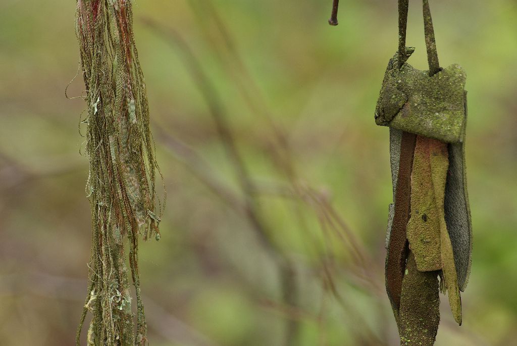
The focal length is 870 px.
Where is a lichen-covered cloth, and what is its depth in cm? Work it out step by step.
Location: (425, 195)
Edges: (410, 48), (427, 344)
Apparent size = sqrt((427 - 410)**2 + (344 - 48)**2) = 296 px
Physical size ~ 16.1 cm
Distance from the camera = focal length * physical size / apparent size = 870 * 16.1 / 296 = 47.3 cm
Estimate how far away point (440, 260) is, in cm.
47.5
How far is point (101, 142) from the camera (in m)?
0.505
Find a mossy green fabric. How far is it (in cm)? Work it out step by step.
Location: (445, 239)
Edges: (435, 141), (457, 323)
Apparent size = sqrt((457 - 435)**2 + (323 - 141)**2) = 183 px
Physical size ~ 9.8 cm
Distance from the camera = focal length * physical size / apparent size = 870 * 9.8 / 183 = 46.6 cm
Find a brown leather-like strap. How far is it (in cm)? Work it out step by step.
Location: (400, 222)
Edges: (396, 314), (407, 132)
Apparent size = sqrt((407 - 396)**2 + (314 - 132)**2) = 182 px
Physical size ~ 10.1 cm
Distance from the camera = focal length * physical size / apparent size = 870 * 10.1 / 182 = 48.3 cm
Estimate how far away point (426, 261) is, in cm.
47.8
